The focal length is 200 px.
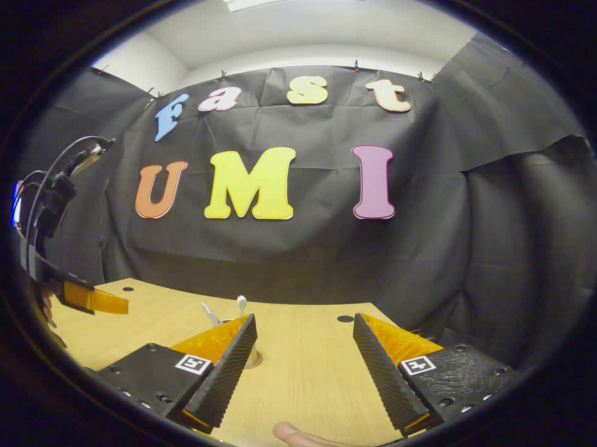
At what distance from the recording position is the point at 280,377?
264 mm

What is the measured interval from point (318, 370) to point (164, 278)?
28.97 inches

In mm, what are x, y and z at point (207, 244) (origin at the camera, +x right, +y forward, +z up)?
(-343, 687, -89)

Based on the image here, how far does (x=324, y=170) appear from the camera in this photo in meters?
0.673

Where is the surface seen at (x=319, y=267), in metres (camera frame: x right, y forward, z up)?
(0.070, 0.660, -0.172)

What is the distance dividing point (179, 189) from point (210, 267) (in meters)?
0.399

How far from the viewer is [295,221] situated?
66.8 centimetres

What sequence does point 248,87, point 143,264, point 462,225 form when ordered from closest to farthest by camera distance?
point 462,225 → point 143,264 → point 248,87

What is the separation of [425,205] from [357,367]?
2.045 feet

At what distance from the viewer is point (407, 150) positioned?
2.041 feet

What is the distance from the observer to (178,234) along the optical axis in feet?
2.276

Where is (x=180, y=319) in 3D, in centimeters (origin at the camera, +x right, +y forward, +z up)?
(-35.5, 44.5, -31.5)

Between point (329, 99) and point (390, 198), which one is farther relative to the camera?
point (329, 99)

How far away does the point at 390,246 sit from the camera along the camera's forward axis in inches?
24.89

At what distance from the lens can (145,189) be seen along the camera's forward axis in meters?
0.740

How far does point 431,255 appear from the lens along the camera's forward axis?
1.972 ft

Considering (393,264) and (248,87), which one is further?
(248,87)

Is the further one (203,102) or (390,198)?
(203,102)

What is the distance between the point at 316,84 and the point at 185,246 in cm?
101.7

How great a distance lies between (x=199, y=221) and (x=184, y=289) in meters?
0.329

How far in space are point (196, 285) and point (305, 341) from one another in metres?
0.506

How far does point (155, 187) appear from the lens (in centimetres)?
74.1

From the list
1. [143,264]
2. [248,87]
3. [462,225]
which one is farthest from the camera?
[248,87]
